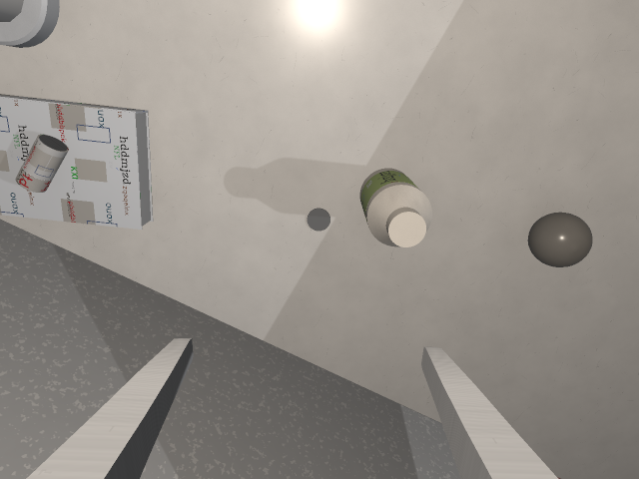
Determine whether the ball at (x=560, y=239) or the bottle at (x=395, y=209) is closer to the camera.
bottle
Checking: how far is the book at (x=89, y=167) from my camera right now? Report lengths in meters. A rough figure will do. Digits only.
0.39
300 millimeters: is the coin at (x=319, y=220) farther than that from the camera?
yes
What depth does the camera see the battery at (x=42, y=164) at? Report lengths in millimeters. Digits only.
360
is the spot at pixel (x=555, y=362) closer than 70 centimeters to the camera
yes
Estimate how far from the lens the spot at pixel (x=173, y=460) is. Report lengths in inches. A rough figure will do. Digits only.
23
